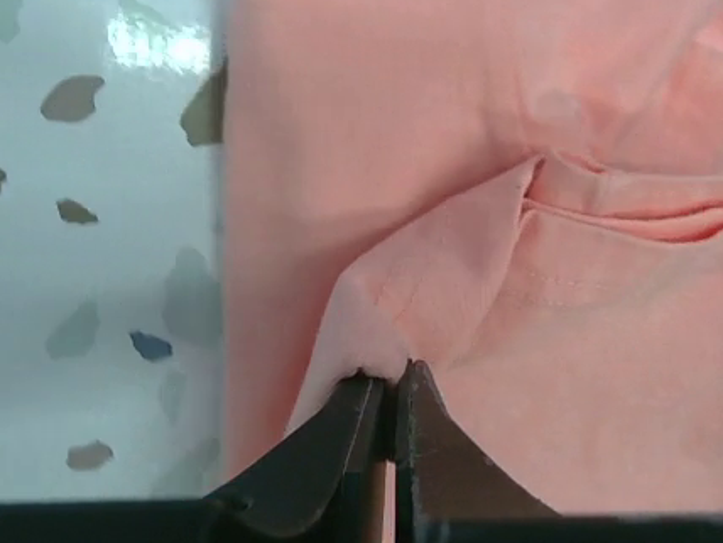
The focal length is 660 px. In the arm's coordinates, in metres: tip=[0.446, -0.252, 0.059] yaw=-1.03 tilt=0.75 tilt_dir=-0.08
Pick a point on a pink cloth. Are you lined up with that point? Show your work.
Pink cloth: at (507, 60)
Where the gripper would land if lowered vertically: (328, 316)
Offset right in the picture ~ 0.057 m
Offset up in the picture ~ 0.070 m
Picture right, in the arm's axes = (cos(yaw), sin(yaw)) = (cos(-1.03), sin(-1.03)) = (0.515, -0.857)
Picture up, in the arm's axes = (-sin(yaw), cos(yaw)) = (0.857, 0.515)
Move = offset right * picture right + offset up * picture up = 0.057 * (0.515, -0.857) + 0.070 * (0.857, 0.515) = (0.089, -0.013) m
Goal = tip + move = (0.446, -0.252) + (0.089, -0.013) = (0.535, -0.265) m
Length of the move = sqrt(0.089**2 + (-0.013)**2) = 0.090 m
Lined up (within 0.02 m)? 0.090 >= 0.02, so no
